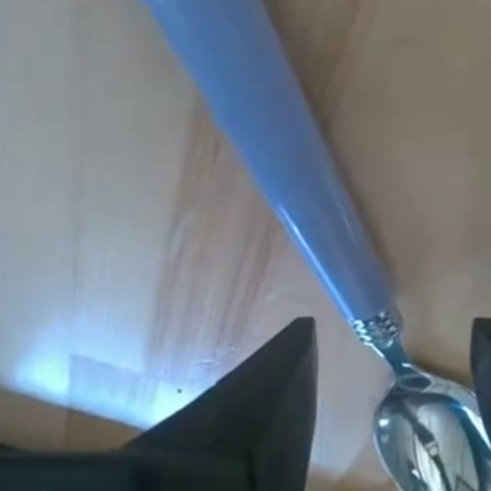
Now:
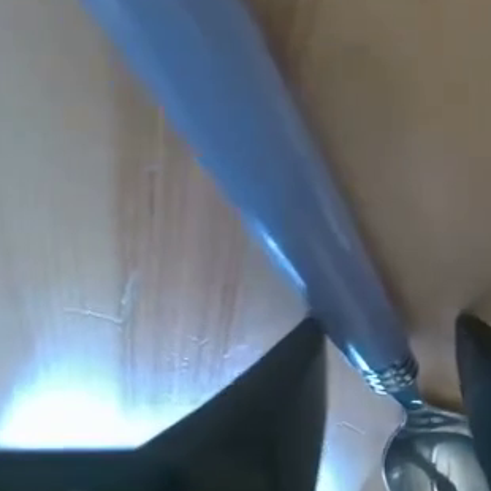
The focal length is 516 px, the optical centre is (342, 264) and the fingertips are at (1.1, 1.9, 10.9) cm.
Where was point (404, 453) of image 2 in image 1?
[393, 410]
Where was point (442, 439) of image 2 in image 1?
[430, 400]
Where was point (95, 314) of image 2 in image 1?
[145, 250]
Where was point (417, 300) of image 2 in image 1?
[405, 265]
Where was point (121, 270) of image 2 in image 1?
[175, 215]
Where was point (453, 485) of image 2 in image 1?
[437, 443]
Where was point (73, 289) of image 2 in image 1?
[131, 228]
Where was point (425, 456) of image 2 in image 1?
[412, 414]
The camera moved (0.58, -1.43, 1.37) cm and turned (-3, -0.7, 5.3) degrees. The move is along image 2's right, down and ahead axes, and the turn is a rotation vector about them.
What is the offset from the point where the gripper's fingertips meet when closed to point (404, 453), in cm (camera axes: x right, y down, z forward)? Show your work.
Match in image 1: (393, 410)
Lens distortion: small
With the camera's turn undone = (393, 410) rotated by (3, 0.7, -5.3) degrees = (411, 376)
Parallax in y = 376 - 453 = -77 px
Pixels from centre = 376 - 264 = 112 px
Depth = (focal length * move down - pixels from centre * move ahead) / parallax = (516 * (-1.43) - 112 * 1.37) / (-77) = (-737.88 - 153.44) / (-77) = -891.32 / (-77) = 11.6 cm
Right of the camera = (x - centre x) * depth / focal length = (404 - 342) * 11.6 / 516 = 1.4 cm
Down from the camera = (y - centre y) * depth / focal length = (453 - 264) * 11.6 / 516 = 4.2 cm
From the fingertips = (right, down, depth) - fingertips = (1.4, 4.2, 11.6) - (1.1, 1.9, 10.9) = (0.3, 2.3, 0.7) cm
Between the fingers? no
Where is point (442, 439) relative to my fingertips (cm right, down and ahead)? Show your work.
Match in image 1: (430, 400)
Lens distortion: small
With the camera's turn undone = (430, 400) rotated by (3, 0.7, -5.3) degrees = (446, 363)
Parallax in y = 363 - 439 = -76 px
Pixels from centre = 363 - 264 = 99 px
Depth = (focal length * move down - pixels from centre * move ahead) / parallax = (516 * (-1.43) - 99 * 1.37) / (-76) = (-737.88 - 135.63) / (-76) = -873.51 / (-76) = 11.5 cm
Right of the camera = (x - centre x) * depth / focal length = (442 - 342) * 11.5 / 516 = 2.2 cm
Down from the camera = (y - centre y) * depth / focal length = (439 - 264) * 11.5 / 516 = 3.9 cm
From the fingertips = (right, down, depth) - fingertips = (2.2, 3.9, 11.5) - (1.1, 1.9, 10.9) = (1.1, 2.0, 0.6) cm
Between the fingers? no
